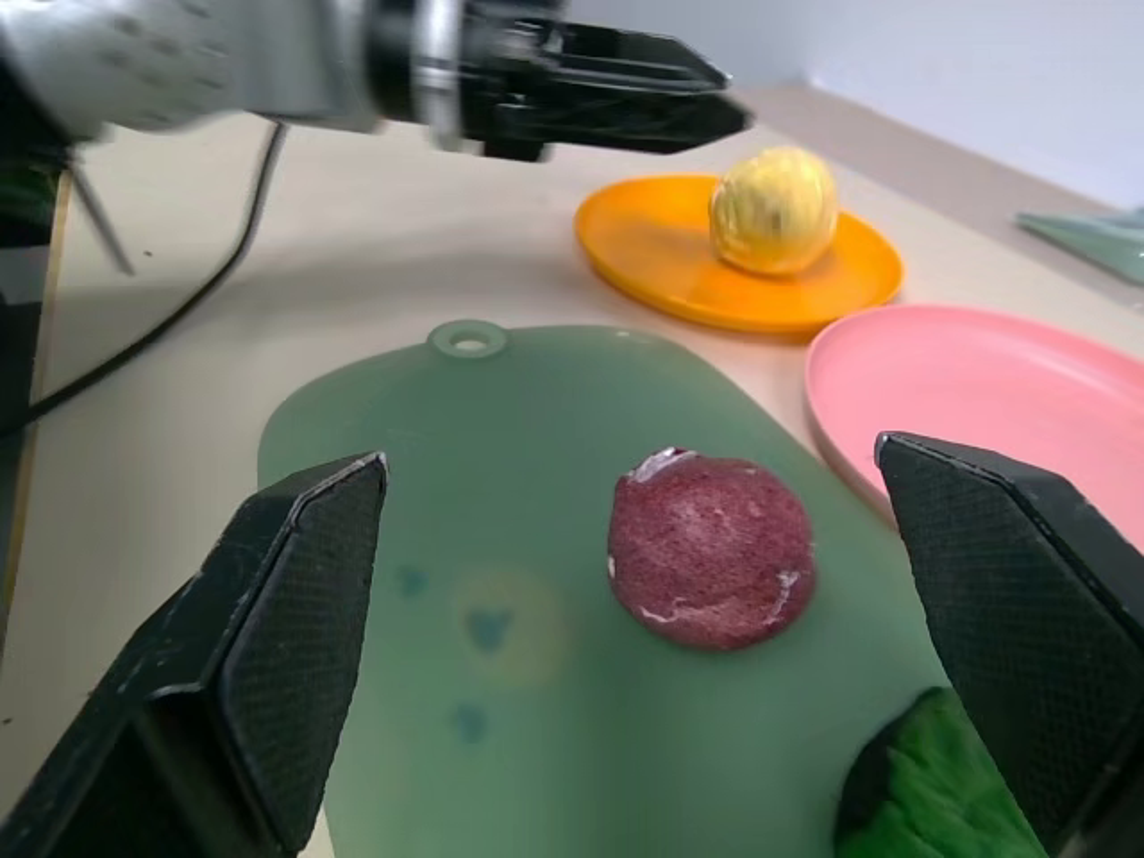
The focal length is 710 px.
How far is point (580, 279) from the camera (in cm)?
40.9
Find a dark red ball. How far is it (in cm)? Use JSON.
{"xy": [708, 540], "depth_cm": 19.4}
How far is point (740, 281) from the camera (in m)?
0.417
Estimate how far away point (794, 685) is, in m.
0.215
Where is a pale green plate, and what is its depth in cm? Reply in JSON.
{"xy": [526, 724], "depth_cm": 19.7}
